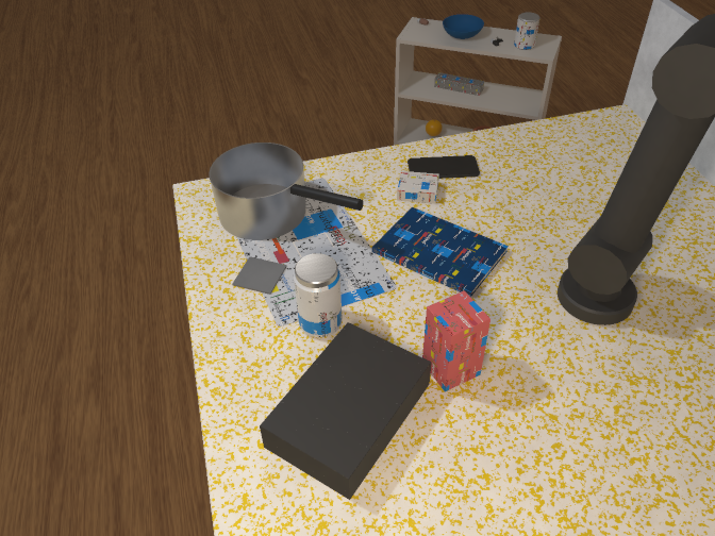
Input: Along the viewing direction, how far away is the book seen at x=441, y=250 in meters?
Output: 1.38
Input: the depth at the box seen at x=455, y=339 in meters?
Output: 1.06
Input: Which is the more distant of the phone seen at x=446, y=166 and the tile seen at x=260, y=275?
Output: phone
Input: please estimate depth for the spot at x=354, y=221
[meters]
Output: 1.47
Input: Distance, the tile seen at x=260, y=275 to the spot at x=277, y=269 in meters?
Output: 0.04
Input: farther from camera: the spot at x=277, y=269 or the spot at x=363, y=419?
Output: spot at x=277, y=269
Input: Quick one: depth of the spot at x=499, y=319 in meters?
Output: 1.27
